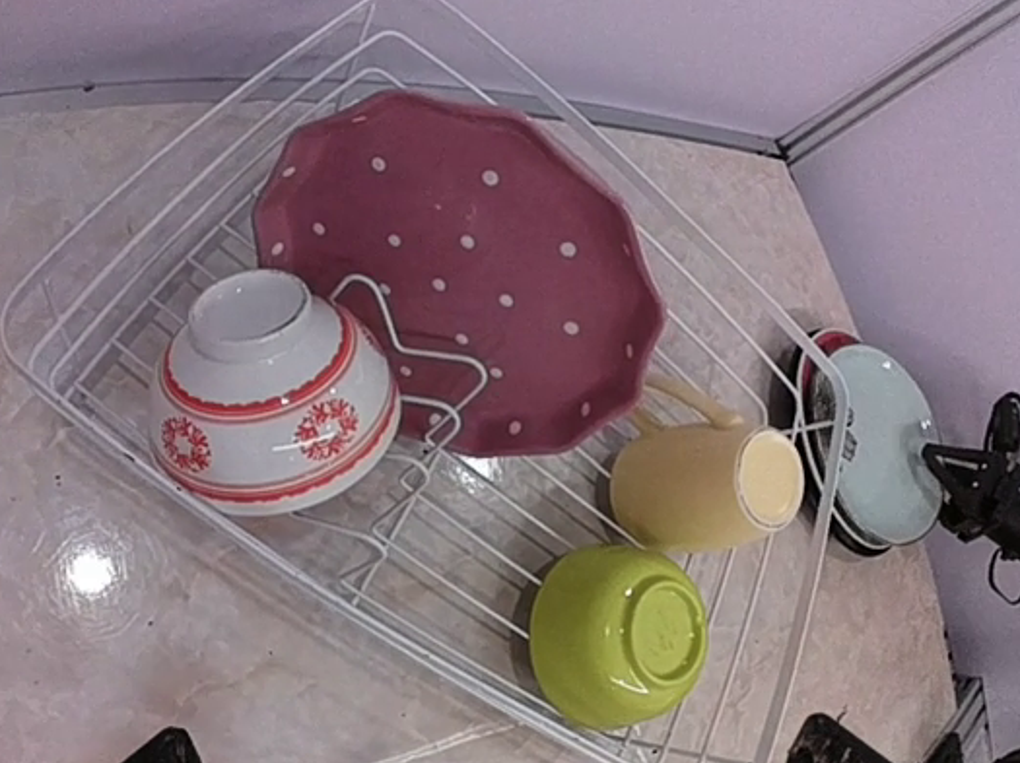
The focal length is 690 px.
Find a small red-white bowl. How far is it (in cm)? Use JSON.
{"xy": [274, 395], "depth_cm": 24.1}
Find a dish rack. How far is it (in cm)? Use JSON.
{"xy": [445, 554], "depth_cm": 38.3}
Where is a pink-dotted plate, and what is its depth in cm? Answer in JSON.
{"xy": [484, 253], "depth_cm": 29.0}
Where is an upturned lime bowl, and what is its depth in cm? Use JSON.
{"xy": [620, 637], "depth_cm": 33.7}
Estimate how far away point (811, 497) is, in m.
0.55
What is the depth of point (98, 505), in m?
0.30
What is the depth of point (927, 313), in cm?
69.2
